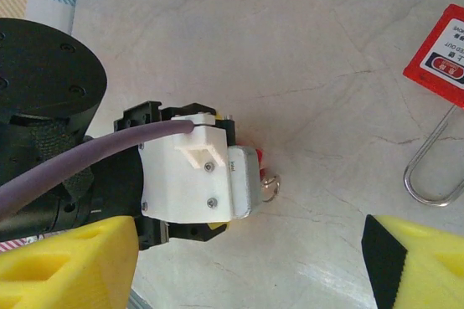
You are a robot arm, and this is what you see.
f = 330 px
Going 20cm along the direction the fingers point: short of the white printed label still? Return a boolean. False
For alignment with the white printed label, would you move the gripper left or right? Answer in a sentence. To line up with the white printed label, the gripper must shift right.
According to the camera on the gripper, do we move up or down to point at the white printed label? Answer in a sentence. Pointing the TCP at the white printed label means moving it in the image up.
